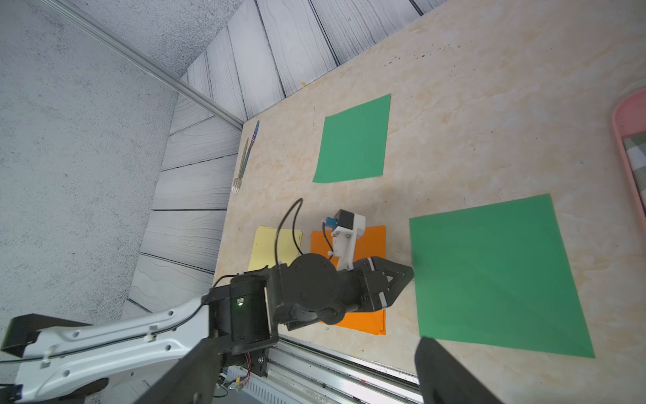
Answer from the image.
Does the yellow papers near [264, 248] lie beyond 100 centimetres of the camera?
A. Yes
B. No
B
Could you check if point [565, 72] is closer to the camera than 20 centimetres?
A. Yes
B. No
B
camera to point [209, 215] distance pls
A. 83.5 centimetres
B. 144.7 centimetres
A
If you stretched a string from the yellow papers near [264, 248] straight to point [565, 72], how long would it be?
A. 41.6 centimetres
B. 66.5 centimetres
B
I'm trying to tell which is farther from the camera, point [483, 192] or point [330, 374].
A. point [483, 192]
B. point [330, 374]
B
